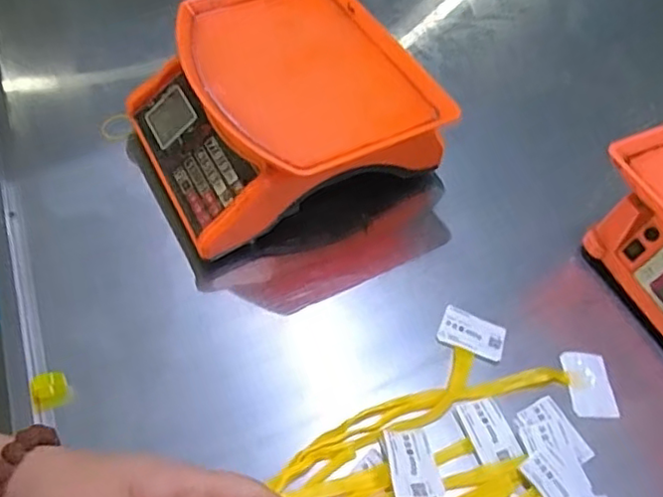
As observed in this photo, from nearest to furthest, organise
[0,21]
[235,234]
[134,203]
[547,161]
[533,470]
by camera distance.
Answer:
1. [533,470]
2. [235,234]
3. [134,203]
4. [547,161]
5. [0,21]

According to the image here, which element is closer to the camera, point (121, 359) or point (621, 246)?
point (121, 359)

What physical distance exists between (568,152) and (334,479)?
0.501 metres

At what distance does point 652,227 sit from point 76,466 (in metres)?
0.554

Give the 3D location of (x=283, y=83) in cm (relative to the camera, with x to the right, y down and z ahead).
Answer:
(-5.0, -17.4, 64.8)

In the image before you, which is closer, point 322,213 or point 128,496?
point 128,496

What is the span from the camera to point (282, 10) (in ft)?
2.264

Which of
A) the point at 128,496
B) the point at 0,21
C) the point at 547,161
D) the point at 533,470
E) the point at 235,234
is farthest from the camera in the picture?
the point at 0,21

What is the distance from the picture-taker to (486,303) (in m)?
0.654

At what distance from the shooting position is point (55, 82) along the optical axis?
106.1 centimetres

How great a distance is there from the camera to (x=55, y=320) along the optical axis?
623 mm

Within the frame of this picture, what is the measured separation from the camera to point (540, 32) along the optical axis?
903mm

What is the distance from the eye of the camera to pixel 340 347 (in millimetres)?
625

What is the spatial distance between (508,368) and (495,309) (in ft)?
0.229

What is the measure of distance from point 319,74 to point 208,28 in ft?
0.454

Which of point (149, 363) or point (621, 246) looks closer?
point (149, 363)

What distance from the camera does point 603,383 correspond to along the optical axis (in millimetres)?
603

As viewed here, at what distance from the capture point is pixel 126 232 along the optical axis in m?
0.667

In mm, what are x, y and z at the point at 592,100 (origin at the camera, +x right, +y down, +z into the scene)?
(349, -198, 848)

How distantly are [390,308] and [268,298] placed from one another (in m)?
0.170

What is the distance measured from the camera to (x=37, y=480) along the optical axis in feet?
0.917

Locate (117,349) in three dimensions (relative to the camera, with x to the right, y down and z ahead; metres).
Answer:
(-0.203, 0.096, 0.585)

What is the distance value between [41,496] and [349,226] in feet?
1.627
